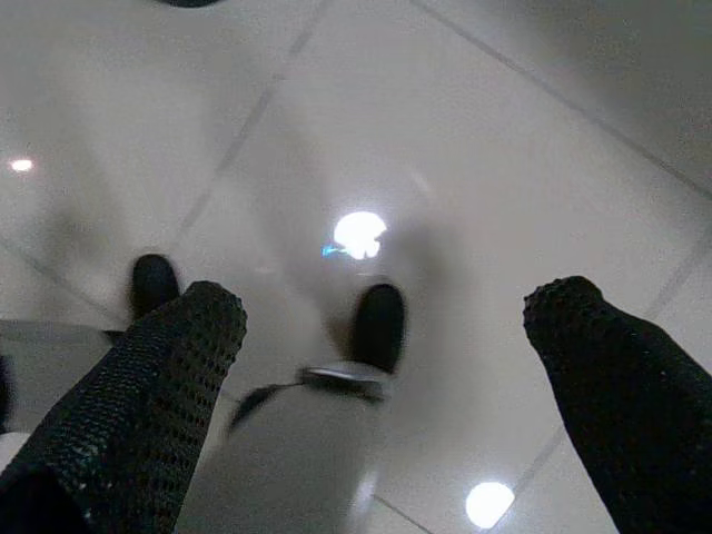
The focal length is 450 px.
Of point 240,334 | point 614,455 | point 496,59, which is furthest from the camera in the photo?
point 496,59

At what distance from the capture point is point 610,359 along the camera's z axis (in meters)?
0.074

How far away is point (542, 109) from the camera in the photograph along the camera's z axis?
0.523 m

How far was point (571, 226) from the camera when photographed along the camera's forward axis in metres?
0.531

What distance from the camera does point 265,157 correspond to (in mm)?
553

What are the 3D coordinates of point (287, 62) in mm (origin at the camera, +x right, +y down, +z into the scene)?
(-81, -241, 541)

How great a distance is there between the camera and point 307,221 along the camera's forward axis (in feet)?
1.823

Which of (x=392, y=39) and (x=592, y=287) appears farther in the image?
(x=392, y=39)

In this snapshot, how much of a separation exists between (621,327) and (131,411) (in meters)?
0.075

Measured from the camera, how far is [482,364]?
550mm

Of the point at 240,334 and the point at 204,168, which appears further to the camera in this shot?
the point at 204,168

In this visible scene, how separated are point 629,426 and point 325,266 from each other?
495 mm

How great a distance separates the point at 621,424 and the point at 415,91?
516 mm

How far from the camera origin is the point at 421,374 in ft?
1.823

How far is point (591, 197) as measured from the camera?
20.74 inches

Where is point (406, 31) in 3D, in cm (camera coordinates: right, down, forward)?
(6.2, -27.3, 52.9)

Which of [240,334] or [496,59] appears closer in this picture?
[240,334]

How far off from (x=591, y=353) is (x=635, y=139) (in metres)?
0.547

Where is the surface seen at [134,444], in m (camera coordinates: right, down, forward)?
(-0.031, 0.026, 0.063)

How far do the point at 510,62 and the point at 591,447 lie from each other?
0.538 metres

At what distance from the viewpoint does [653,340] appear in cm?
6.7

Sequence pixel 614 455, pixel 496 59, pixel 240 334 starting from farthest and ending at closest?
pixel 496 59 > pixel 240 334 > pixel 614 455

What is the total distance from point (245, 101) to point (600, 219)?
453 millimetres
